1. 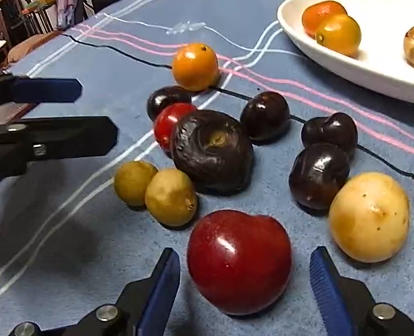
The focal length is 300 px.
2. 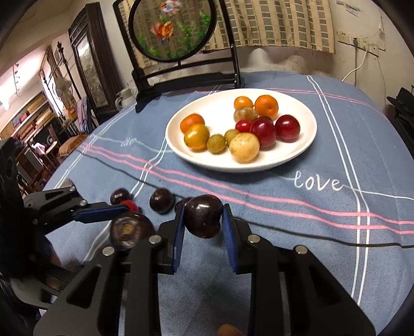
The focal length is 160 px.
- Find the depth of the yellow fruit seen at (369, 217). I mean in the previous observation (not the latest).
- approximately 9.9 centimeters
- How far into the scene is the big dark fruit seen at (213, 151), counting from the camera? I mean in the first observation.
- approximately 15.6 centimeters
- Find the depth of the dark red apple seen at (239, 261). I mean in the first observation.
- approximately 9.8 centimeters
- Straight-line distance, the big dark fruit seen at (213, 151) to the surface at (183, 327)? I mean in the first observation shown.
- approximately 8.8 centimeters
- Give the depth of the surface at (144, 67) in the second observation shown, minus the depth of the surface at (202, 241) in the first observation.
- 96.1 centimeters
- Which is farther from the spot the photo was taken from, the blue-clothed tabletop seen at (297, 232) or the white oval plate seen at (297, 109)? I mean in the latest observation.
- the white oval plate
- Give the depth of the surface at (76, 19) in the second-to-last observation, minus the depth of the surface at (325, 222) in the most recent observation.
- 153.2 centimeters
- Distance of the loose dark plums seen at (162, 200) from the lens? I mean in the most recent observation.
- approximately 17.8 centimeters
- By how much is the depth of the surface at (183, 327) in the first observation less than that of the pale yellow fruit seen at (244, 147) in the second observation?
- 7.0 centimeters
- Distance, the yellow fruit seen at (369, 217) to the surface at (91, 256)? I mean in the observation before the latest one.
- approximately 13.7 centimeters
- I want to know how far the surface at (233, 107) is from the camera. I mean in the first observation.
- approximately 21.5 centimeters
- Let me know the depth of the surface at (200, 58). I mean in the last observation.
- approximately 89.8 centimeters
